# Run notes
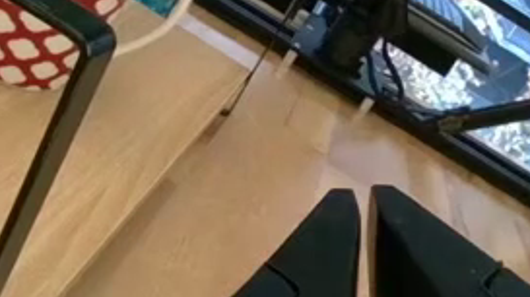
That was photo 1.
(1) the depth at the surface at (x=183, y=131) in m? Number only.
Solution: 0.379
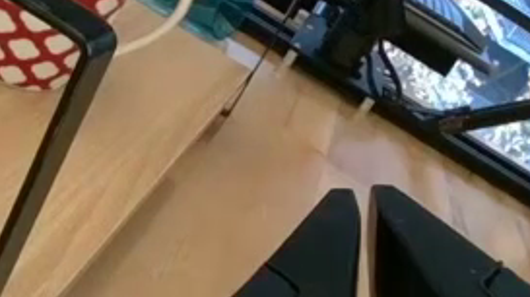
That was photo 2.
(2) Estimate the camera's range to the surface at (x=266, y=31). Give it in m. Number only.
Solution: 0.752
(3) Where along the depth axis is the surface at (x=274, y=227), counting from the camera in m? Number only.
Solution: 0.436
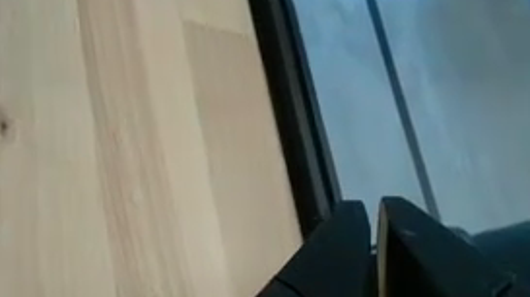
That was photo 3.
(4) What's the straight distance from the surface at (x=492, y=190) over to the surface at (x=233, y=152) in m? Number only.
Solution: 2.088
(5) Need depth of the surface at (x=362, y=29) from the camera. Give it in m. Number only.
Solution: 1.903
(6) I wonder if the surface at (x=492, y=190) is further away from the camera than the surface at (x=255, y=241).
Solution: Yes
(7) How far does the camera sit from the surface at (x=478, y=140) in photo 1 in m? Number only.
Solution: 0.797
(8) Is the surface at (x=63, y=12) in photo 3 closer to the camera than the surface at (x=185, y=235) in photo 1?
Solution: Yes
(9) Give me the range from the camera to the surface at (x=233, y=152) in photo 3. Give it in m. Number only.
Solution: 0.256
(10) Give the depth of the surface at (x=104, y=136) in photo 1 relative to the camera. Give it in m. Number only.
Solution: 0.331
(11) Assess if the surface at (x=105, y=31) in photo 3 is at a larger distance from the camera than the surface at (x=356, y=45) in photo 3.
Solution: No
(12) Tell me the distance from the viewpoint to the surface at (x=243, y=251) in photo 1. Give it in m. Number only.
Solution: 0.399
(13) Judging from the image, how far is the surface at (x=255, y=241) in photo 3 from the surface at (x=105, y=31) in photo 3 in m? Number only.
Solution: 0.097
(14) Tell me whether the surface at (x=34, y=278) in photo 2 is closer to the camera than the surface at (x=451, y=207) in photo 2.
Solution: Yes
